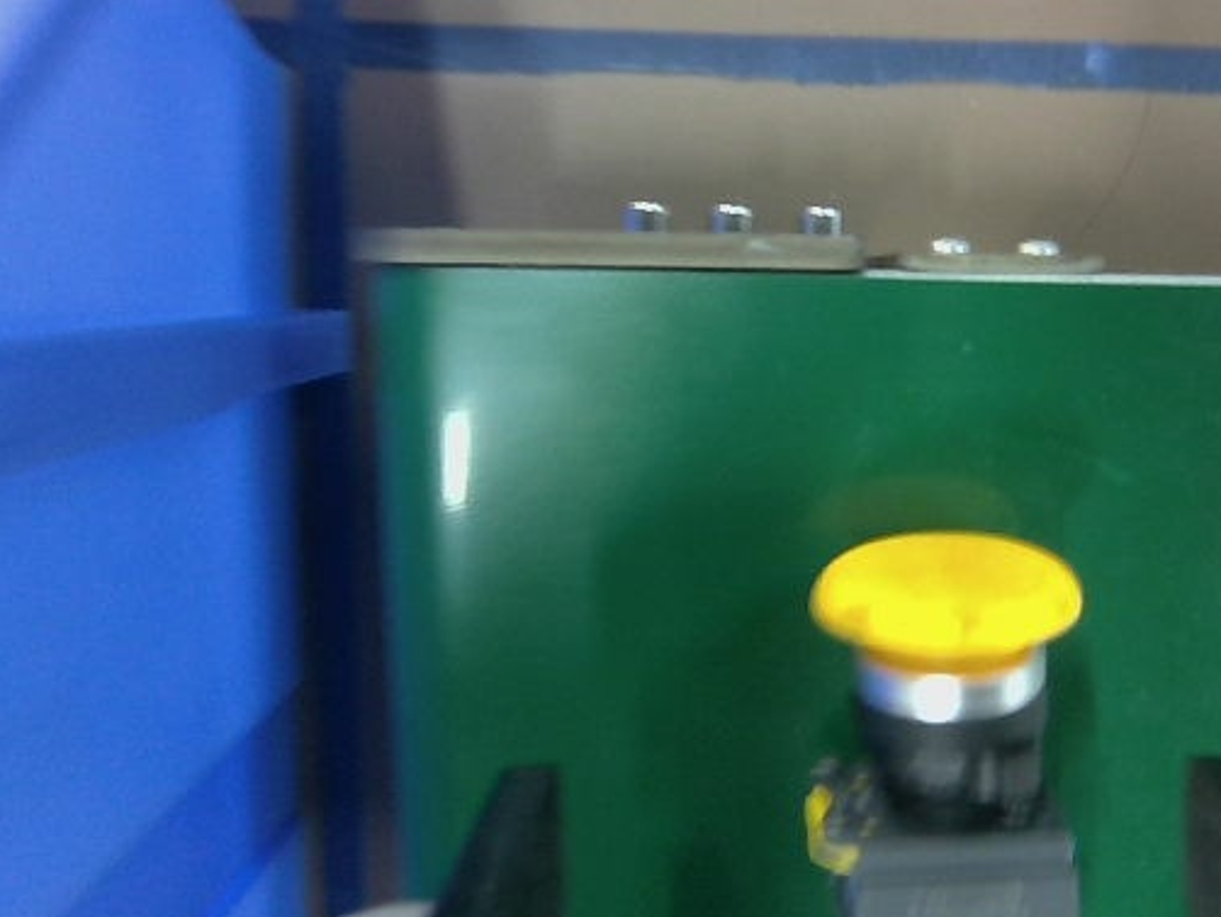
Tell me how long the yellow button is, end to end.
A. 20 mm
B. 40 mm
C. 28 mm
B
